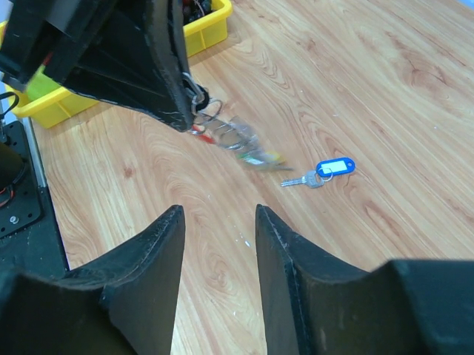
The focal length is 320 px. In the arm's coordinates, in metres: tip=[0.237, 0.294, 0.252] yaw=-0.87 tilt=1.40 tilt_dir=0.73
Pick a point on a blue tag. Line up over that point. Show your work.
Blue tag: pixel (335, 168)
Where the gripper would land: (244, 297)
Error right in the image ≈ 0.121 m
Error up in the image ≈ 0.151 m
Image right, in the arm's axes = (cos(yaw), sin(yaw)) = (cos(-0.87), sin(-0.87)) = (0.645, -0.764)
Image up, in the arm's axes = (-sin(yaw), cos(yaw)) = (0.764, 0.645)
Move = error right × image right + error up × image up = 0.121 × (0.645, -0.764) + 0.151 × (0.764, 0.645) = (0.193, 0.005) m
Goal = tip + move = (0.237, 0.294) + (0.193, 0.005) = (0.430, 0.299) m
Distance to move = √(0.193² + 0.005²) = 0.193 m
Lined up already (within 0.02 m)? 0.193 ≥ 0.02, so no
